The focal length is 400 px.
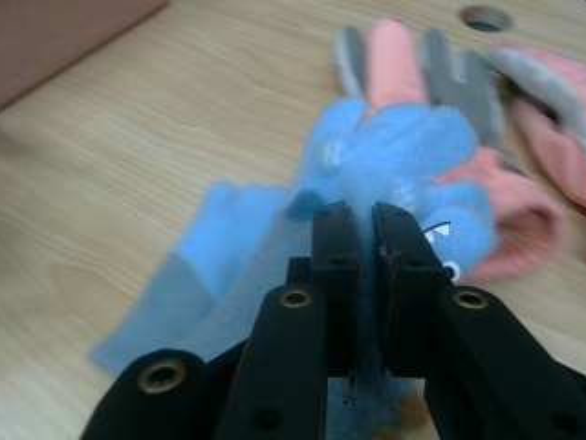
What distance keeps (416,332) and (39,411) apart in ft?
0.635

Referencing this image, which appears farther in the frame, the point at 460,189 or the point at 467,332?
the point at 460,189

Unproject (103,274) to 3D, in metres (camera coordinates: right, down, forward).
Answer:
(-0.105, 0.030, 0.229)

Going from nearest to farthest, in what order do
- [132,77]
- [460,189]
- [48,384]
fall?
1. [460,189]
2. [48,384]
3. [132,77]

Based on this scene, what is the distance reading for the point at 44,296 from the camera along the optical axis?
8.81 inches

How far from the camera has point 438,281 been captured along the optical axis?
0.230ft

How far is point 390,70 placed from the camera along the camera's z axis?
9.43 inches

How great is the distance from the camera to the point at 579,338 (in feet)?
0.632

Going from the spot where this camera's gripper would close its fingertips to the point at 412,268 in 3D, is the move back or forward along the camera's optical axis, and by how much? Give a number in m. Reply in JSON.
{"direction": "back", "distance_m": 0.041}

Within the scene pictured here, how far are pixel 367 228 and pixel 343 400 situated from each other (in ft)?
0.129

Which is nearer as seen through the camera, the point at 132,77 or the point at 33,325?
the point at 33,325

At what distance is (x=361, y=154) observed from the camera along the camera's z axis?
0.373 feet

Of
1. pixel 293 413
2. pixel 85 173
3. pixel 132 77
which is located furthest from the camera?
pixel 132 77

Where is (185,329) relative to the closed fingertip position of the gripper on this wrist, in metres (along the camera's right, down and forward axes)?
(-0.068, 0.046, 0.084)

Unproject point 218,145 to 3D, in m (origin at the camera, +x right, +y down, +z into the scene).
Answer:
(-0.051, -0.052, 0.282)

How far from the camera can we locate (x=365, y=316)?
0.284 ft

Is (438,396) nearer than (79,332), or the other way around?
(438,396)

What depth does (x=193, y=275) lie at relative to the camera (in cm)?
21.2

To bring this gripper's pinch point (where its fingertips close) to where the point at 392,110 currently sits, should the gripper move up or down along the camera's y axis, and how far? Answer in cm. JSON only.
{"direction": "up", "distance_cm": 4.3}

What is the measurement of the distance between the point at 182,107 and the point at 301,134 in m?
0.096

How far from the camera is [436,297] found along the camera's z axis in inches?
2.71

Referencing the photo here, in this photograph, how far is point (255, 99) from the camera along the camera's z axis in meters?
0.309

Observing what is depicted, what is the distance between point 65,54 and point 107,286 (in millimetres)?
216

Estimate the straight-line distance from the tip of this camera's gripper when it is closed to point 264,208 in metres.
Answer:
0.131

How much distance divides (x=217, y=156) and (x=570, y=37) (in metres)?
0.333

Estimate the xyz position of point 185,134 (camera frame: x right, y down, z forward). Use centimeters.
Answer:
(-7.6, -6.1, 29.0)

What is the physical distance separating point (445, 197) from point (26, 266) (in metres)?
0.235
